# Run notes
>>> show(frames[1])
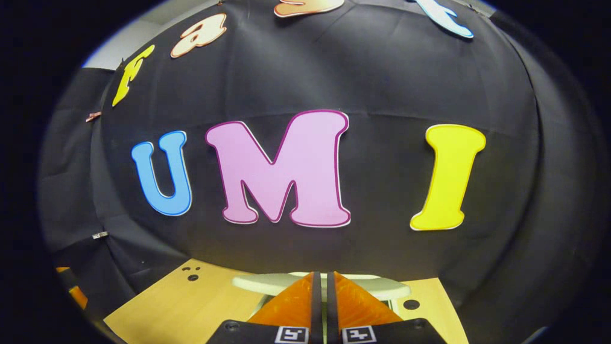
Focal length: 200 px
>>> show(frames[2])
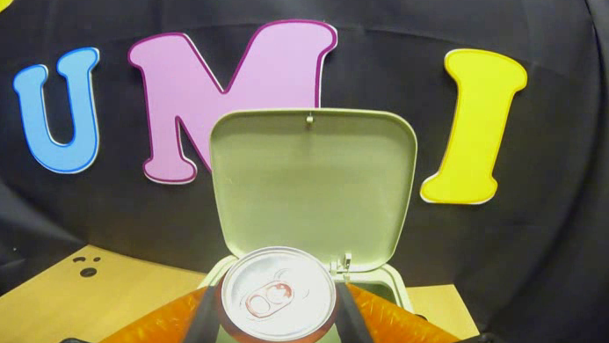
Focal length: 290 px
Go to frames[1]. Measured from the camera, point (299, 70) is 37 cm away.
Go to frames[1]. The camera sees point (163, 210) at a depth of 54 cm.
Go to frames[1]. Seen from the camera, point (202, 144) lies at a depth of 45 cm.
